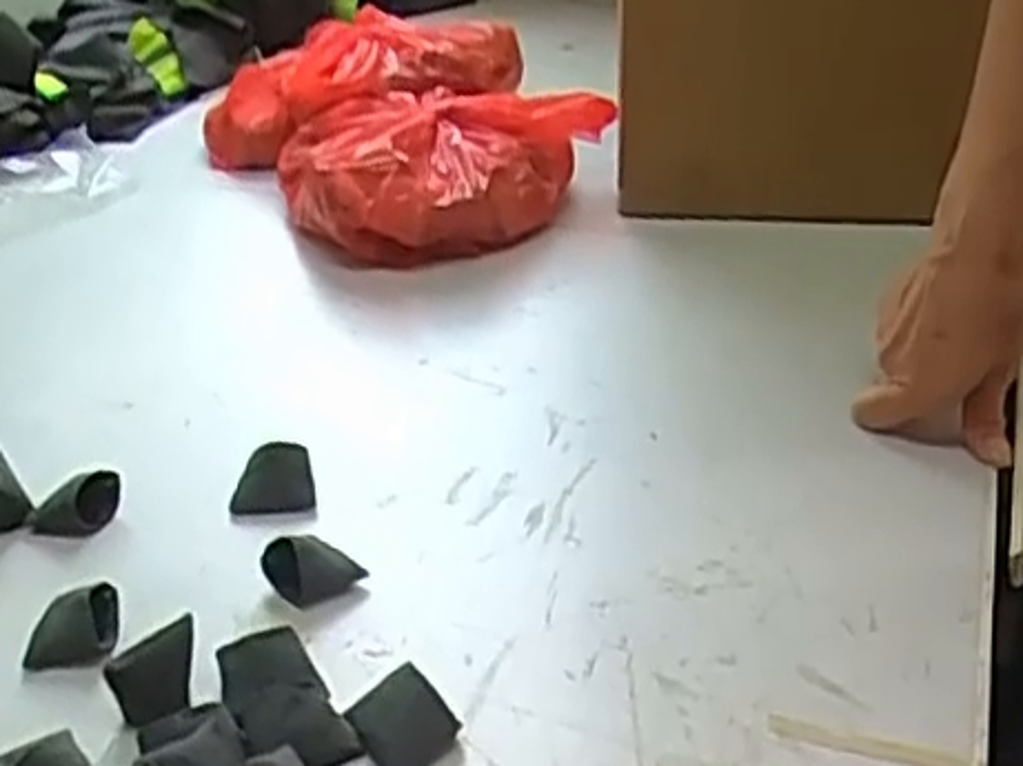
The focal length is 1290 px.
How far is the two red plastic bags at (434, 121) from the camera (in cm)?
100.2
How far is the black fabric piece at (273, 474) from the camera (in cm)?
66.3
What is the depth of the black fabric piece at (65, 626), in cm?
58.0
